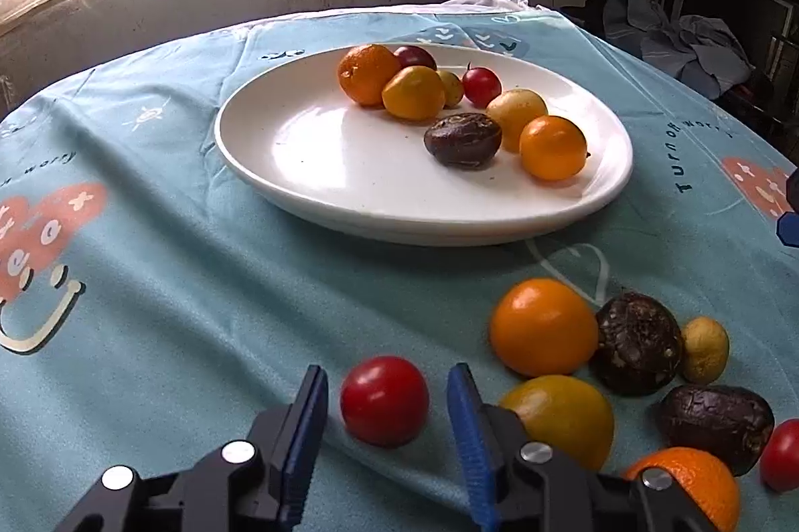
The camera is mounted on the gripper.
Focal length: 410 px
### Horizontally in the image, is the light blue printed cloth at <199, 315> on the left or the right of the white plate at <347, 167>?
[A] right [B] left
[B]

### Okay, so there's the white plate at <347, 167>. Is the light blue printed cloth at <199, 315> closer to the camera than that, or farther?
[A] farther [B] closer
[B]

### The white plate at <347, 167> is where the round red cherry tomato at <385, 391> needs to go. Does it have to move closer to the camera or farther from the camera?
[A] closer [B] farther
[B]

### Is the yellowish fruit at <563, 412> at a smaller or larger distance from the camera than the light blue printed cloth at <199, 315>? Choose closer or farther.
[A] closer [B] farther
[A]

